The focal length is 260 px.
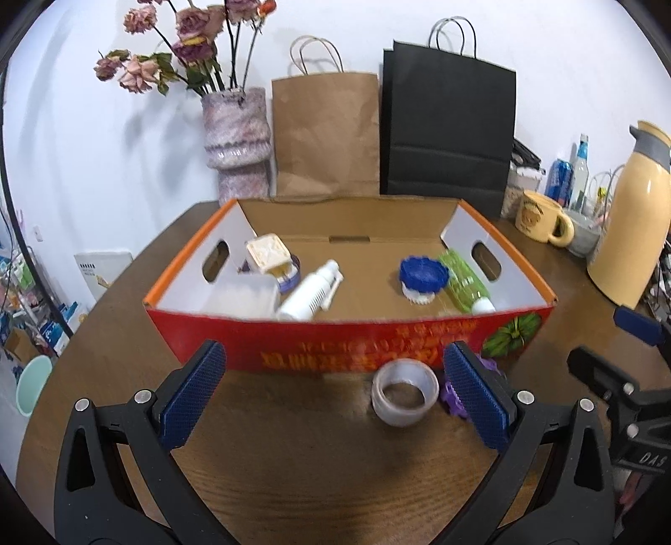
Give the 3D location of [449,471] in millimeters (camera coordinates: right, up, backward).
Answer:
(77, -137, -118)

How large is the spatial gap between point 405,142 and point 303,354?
38.0cm

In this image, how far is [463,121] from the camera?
0.362 m

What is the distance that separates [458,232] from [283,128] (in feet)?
1.198

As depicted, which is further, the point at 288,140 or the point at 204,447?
the point at 288,140

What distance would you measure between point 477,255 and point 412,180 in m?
0.208

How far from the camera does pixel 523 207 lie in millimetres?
400

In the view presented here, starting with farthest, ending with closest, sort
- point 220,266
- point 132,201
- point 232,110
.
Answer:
1. point 132,201
2. point 232,110
3. point 220,266

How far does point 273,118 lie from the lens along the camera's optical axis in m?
0.439

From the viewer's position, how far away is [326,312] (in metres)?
0.250

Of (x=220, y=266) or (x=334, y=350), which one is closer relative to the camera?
(x=334, y=350)

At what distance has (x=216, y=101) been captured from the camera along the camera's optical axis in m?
0.337

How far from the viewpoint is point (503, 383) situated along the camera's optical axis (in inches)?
2.69

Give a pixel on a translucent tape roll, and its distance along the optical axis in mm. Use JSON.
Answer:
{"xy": [405, 392], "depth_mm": 175}

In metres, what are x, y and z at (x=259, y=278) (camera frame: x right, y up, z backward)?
(-0.069, -0.012, -0.235)

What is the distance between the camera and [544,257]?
340mm

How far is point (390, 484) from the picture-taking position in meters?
0.116

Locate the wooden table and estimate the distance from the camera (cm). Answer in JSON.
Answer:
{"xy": [294, 461], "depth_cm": 13.1}

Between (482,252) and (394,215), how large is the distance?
0.133 metres
